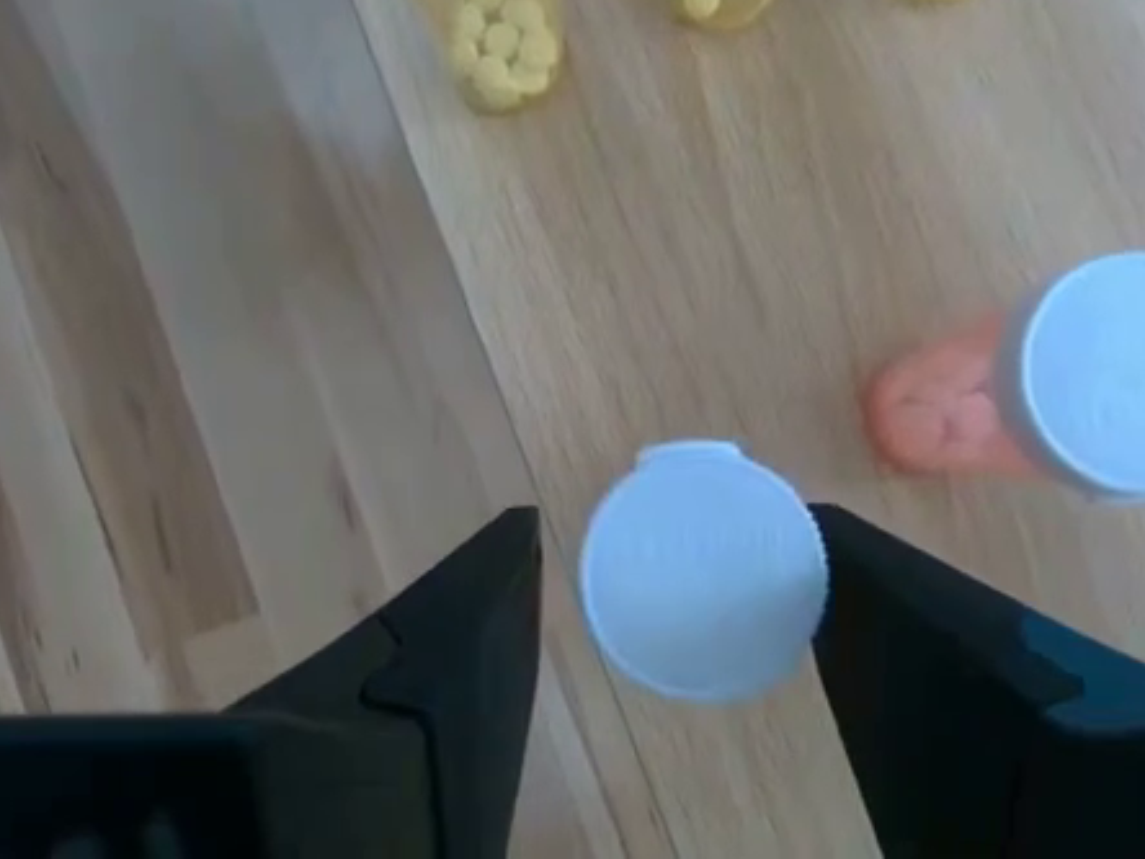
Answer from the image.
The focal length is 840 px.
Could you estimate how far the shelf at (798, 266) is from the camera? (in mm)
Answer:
It's roughly 156 mm from the lens.
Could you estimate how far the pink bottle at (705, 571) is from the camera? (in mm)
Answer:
It's roughly 87 mm from the lens.
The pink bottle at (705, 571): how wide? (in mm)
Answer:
It measures about 26 mm.
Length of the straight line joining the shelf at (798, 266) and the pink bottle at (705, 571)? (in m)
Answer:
My estimate is 0.084 m.
